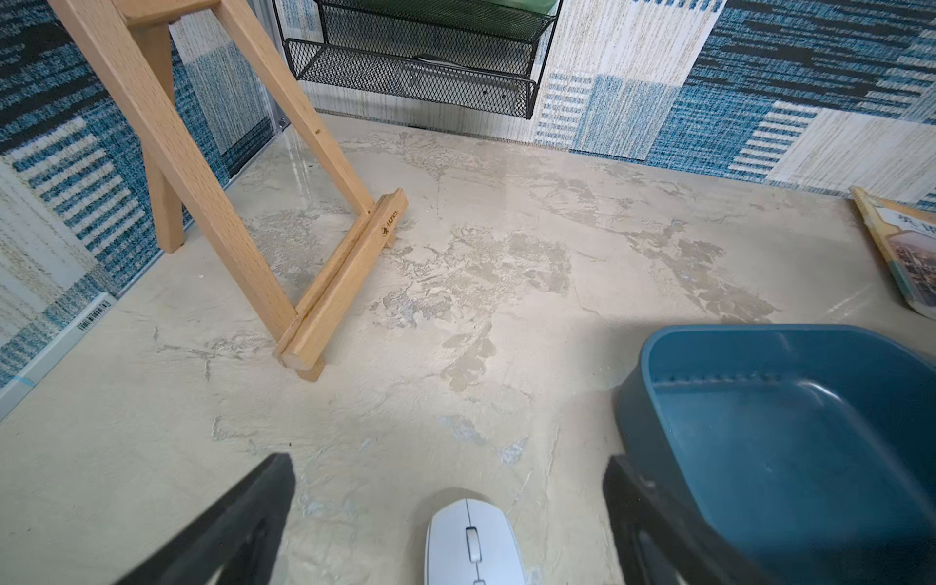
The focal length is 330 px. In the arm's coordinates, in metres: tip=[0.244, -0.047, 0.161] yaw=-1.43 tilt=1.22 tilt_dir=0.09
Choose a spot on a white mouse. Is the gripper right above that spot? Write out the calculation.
White mouse: at (473, 551)
Going straight down, the gripper lands at: (428, 537)
Gap right in the picture ≈ 0.025 m
Gap up in the picture ≈ -0.007 m
Picture right, in the arm's axes = (cos(yaw), sin(yaw)) = (cos(-1.43), sin(-1.43)) = (0.140, -0.990)
Picture up, in the arm's axes = (-sin(yaw), cos(yaw)) = (0.990, 0.140)
Move = gap right * picture right + gap up * picture up = 0.025 * (0.140, -0.990) + (-0.007) * (0.990, 0.140) = (-0.003, -0.026) m
New position = tip + move = (0.244, -0.047) + (-0.003, -0.026) = (0.241, -0.073) m
Distance to move = sqrt((-0.003)^2 + (-0.026)^2) = 0.026 m
Lined up (within 0.02 m)? 0.026 >= 0.02, so no
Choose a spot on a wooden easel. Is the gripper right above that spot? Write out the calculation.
Wooden easel: at (118, 31)
Going straight down, the gripper lands at: (428, 537)
Gap right in the picture ≈ -0.162 m
Gap up in the picture ≈ 0.160 m
Picture right, in the arm's axes = (cos(yaw), sin(yaw)) = (cos(-1.43), sin(-1.43)) = (0.140, -0.990)
Picture up, in the arm's axes = (-sin(yaw), cos(yaw)) = (0.990, 0.140)
Move = gap right * picture right + gap up * picture up = -0.162 * (0.140, -0.990) + 0.160 * (0.990, 0.140) = (0.136, 0.183) m
New position = tip + move = (0.244, -0.047) + (0.136, 0.183) = (0.380, 0.136) m
Distance to move = sqrt(0.136^2 + 0.183^2) = 0.228 m
Lined up (within 0.02 m)? 0.228 >= 0.02, so no
